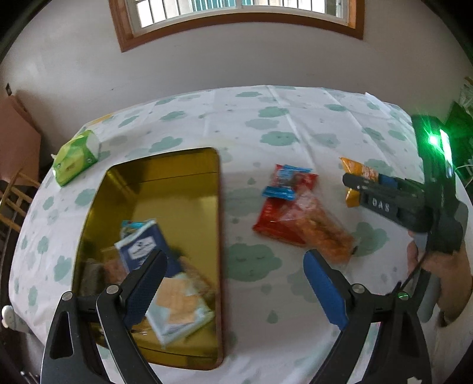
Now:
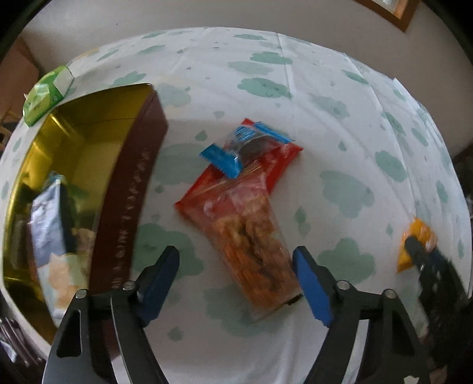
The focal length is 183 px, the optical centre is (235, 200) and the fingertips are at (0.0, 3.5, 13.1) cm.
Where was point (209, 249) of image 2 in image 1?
[283, 248]
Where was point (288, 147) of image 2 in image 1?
[309, 176]
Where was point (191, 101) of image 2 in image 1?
[233, 158]
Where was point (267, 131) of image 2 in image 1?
[295, 169]
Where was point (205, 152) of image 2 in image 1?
[263, 190]
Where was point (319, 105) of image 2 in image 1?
[317, 142]
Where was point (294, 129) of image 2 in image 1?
[309, 165]
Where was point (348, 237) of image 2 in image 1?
[362, 221]
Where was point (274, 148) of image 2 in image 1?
[302, 178]
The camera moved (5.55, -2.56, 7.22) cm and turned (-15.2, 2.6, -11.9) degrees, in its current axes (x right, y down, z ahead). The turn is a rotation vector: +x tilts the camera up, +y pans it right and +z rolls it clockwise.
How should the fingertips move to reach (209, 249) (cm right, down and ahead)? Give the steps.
In image 1: (283, 248)
Lens distortion: small
Corrected for the turn = (283, 248) rotated by (15.2, -2.6, 11.9) degrees = (267, 206)
Disparity in x = 267 - 209 = 58 px
Pixels from centre = 267 - 235 = 32 px
Depth = (focal length * move right - pixels from centre * move ahead) / disparity = (183 * 5.55 - 32 * 7.22) / 58 = (1015.65 - 231.04) / 58 = 784.61 / 58 = 13.5 cm
Right of the camera = (x - centre x) * depth / focal length = (209 - 235) * 13.5 / 183 = -1.9 cm
Down from the camera = (y - centre y) * depth / focal length = (249 - 200) * 13.5 / 183 = 3.6 cm
From the fingertips = (right, down, depth) - fingertips = (-1.9, 3.6, 13.5) - (0.0, 3.5, 13.1) = (-1.9, 0.1, 0.4) cm
Would the fingertips close on that exact spot? yes
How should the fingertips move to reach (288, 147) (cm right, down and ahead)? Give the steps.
In image 1: (309, 176)
Lens distortion: too large to triangulate
Depth by eye: about 14.9 cm
Right of the camera: about 4.7 cm
Down from the camera: about -4.6 cm
From the fingertips = (right, down, depth) - fingertips = (4.7, -4.6, 14.9) - (0.0, 3.5, 13.1) = (4.7, -8.1, 1.8) cm
Would the fingertips close on that exact spot? no
